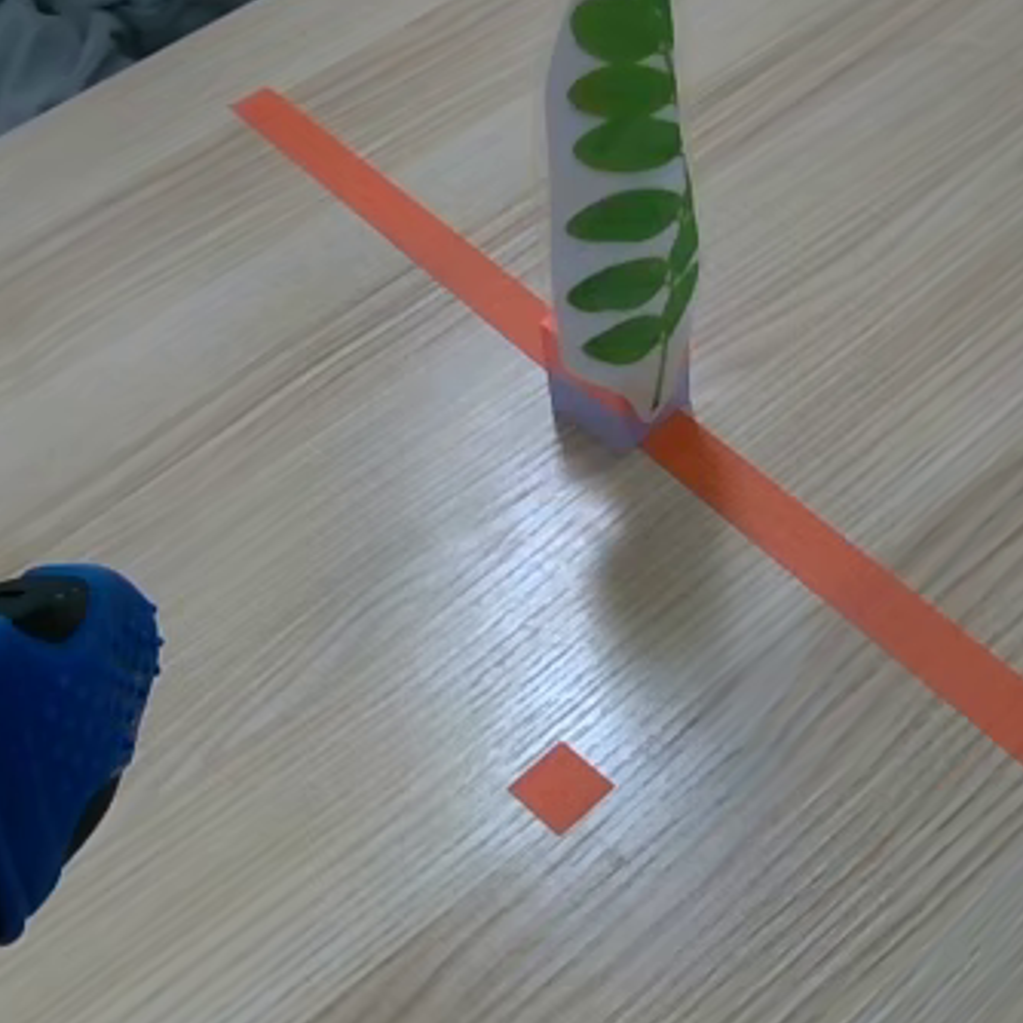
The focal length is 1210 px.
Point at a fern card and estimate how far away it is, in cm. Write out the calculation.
Position in the image: (620, 185)
Edge pixels: (550, 150), (682, 145)
Apparent span = √((682 − 550)² + (150 − 145)²) = 132 px
True span ≈ 3.2 cm
Distance = focal length × true span / apparent span = 1210 × 3.2 / 132 = 29.3 cm
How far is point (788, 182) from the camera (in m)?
0.417
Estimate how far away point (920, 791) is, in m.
0.299
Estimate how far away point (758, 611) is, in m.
0.331
